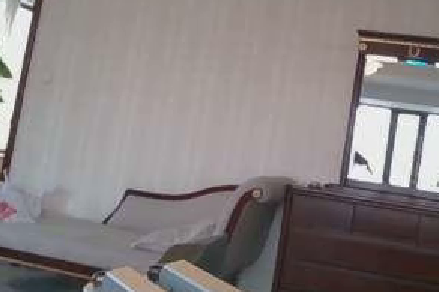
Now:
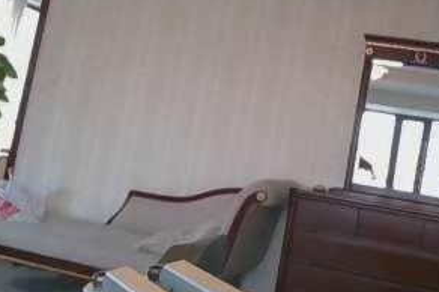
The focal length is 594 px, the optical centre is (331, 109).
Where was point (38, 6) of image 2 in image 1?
[31, 6]
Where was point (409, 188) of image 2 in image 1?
[405, 183]
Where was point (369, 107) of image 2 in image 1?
[363, 102]
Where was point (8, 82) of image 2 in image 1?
[2, 82]
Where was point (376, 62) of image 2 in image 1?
[370, 57]
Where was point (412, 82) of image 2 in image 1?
[407, 76]
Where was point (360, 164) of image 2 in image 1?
[355, 159]
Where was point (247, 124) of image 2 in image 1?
[242, 121]
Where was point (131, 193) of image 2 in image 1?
[127, 192]
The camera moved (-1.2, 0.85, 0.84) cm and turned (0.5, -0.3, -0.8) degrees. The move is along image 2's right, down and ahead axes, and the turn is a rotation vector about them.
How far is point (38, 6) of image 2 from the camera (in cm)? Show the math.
In image 1: (31, 6)
Lens distortion: small
Corrected for the turn = (31, 6) rotated by (-0.5, 0.3, 0.8) degrees = (37, 7)
Disparity in x = 37 - 38 = -1 px, too small to triangulate
Depth by eye ≈ 440.5 cm
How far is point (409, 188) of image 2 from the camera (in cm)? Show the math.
In image 1: (405, 183)
Lens distortion: small
Corrected for the turn = (405, 183) rotated by (-0.5, 0.3, 0.8) degrees = (407, 189)
Disparity in x = 407 - 409 = -2 px, too small to triangulate
Depth by eye ≈ 363.7 cm
